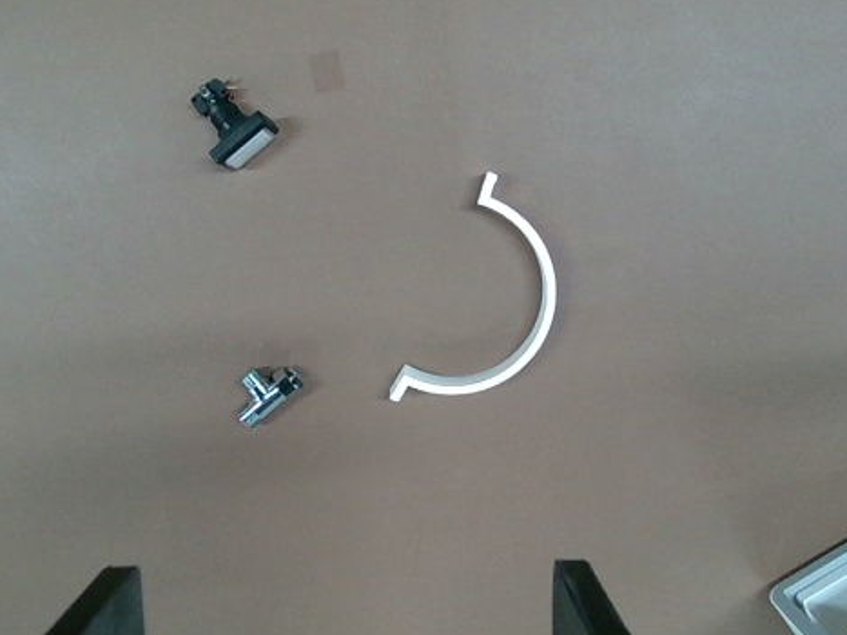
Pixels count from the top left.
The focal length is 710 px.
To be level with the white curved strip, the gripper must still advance 393 millimetres.
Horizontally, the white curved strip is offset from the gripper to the right.
